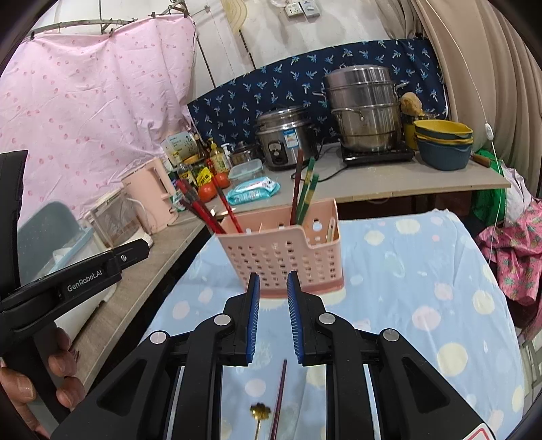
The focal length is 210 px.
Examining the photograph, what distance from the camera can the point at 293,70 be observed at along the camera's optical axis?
83.1cm

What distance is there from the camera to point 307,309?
87mm

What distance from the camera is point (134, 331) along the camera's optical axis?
0.364m

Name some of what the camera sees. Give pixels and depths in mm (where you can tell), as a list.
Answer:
- pink perforated utensil holder (288, 256): 308 mm
- gold flower-ended utensil (260, 415)
- dark chopstick (279, 398): 208 mm

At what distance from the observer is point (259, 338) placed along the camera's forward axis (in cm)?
29.9

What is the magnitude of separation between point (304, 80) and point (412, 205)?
774 mm

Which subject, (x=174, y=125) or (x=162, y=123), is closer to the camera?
(x=162, y=123)

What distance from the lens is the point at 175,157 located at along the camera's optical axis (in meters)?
0.915

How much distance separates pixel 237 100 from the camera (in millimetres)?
1005

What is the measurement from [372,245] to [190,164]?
975 millimetres

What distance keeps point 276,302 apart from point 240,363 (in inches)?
11.94

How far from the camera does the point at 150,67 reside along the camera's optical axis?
2.378ft

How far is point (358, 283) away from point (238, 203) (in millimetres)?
503

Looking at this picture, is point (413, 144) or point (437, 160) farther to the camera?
point (413, 144)

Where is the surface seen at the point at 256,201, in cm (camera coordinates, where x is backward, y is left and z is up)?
(-69.9, 5.4, 8.6)

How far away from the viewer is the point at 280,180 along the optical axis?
802 mm

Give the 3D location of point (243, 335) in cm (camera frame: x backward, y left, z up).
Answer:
(-7.2, 1.1, -4.1)

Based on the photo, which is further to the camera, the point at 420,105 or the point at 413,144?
the point at 413,144
